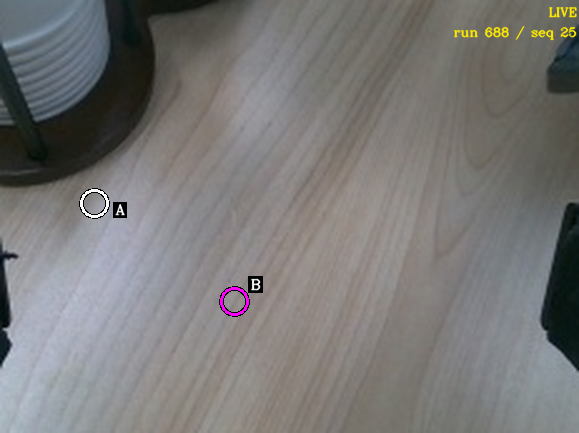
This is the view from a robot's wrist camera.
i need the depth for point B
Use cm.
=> 20.2 centimeters.
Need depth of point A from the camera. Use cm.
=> 20.4 centimeters.
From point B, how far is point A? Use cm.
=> 6.7 centimeters.
